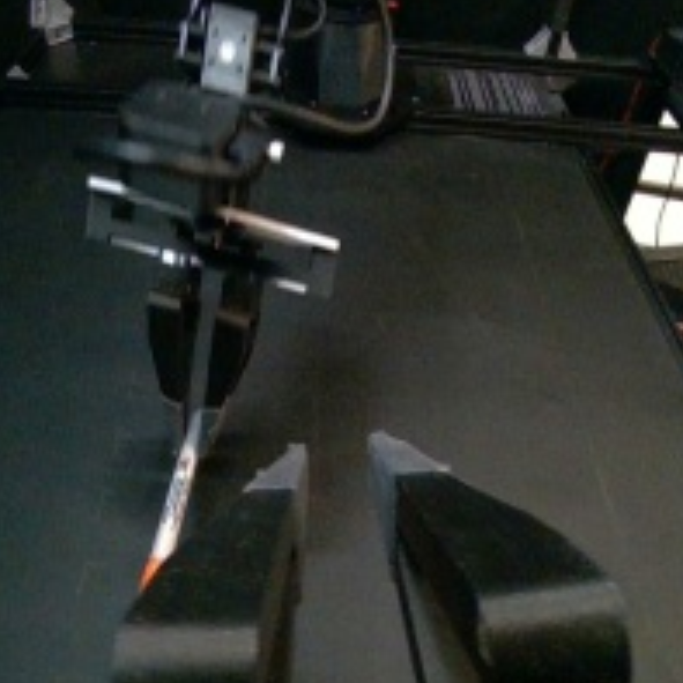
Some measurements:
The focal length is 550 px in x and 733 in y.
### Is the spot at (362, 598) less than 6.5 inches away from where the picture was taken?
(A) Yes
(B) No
B

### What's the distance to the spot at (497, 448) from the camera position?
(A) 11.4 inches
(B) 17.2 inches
B

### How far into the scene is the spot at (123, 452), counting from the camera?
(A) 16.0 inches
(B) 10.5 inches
A

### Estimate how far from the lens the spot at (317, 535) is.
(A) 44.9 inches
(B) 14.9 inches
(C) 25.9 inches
B

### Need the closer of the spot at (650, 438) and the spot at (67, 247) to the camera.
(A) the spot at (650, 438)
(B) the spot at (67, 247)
A

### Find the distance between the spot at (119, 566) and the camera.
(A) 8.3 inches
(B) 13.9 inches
B

